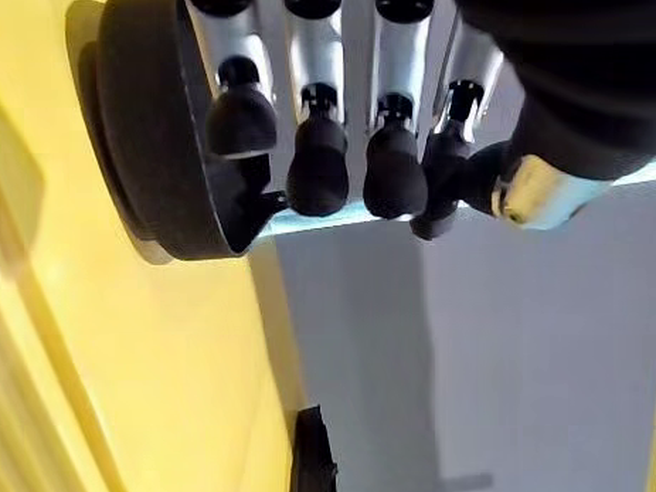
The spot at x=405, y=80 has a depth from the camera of 13.0 cm.
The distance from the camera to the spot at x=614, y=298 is 84.3 cm.
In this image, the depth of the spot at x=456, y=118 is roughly 13.4 cm.
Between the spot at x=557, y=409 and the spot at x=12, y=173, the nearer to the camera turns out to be the spot at x=12, y=173.
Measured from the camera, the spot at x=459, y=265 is 83.3 cm away.
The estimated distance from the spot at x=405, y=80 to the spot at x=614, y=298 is 90.7 cm.
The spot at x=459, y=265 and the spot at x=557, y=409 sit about 40.9 cm from each other.
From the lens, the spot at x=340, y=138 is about 14.3 cm away.
